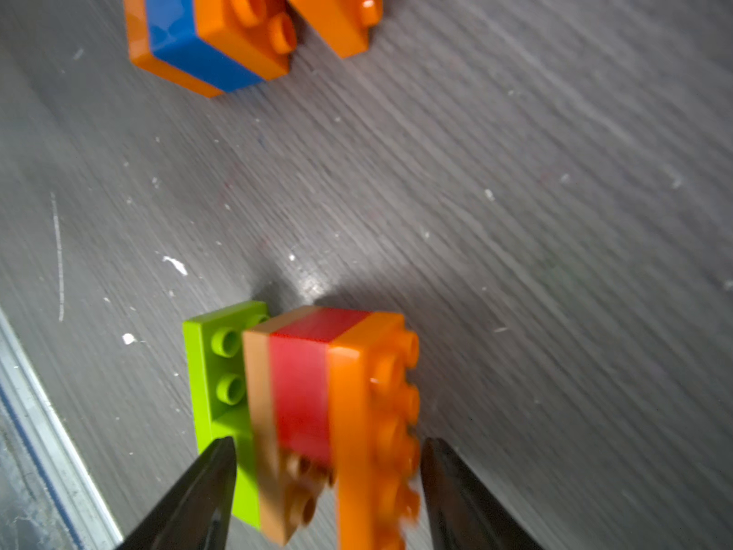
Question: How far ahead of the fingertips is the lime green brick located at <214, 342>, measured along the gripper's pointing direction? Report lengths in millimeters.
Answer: ~19 mm

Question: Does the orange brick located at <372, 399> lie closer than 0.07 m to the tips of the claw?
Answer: yes

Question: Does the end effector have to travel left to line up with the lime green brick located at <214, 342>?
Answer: yes

